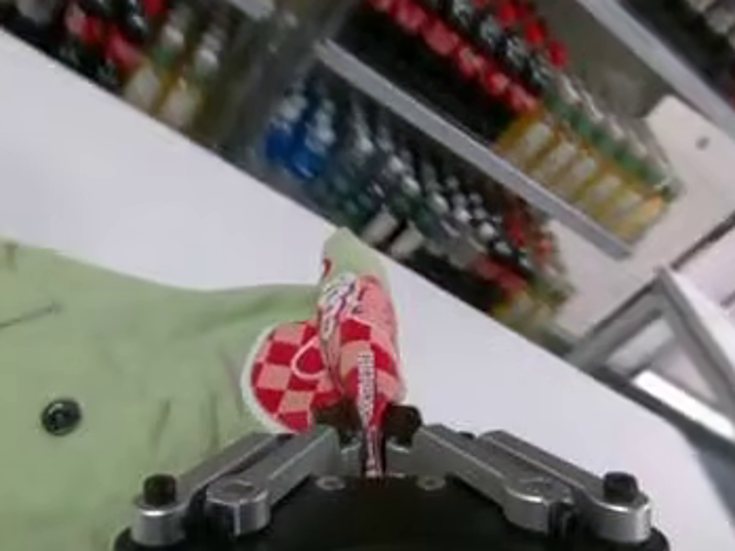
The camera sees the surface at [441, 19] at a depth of 1.258 metres.
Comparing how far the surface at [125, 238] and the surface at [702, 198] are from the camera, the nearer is the surface at [125, 238].
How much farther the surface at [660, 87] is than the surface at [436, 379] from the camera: 1.199 metres.
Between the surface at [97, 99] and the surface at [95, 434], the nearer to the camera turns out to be the surface at [95, 434].
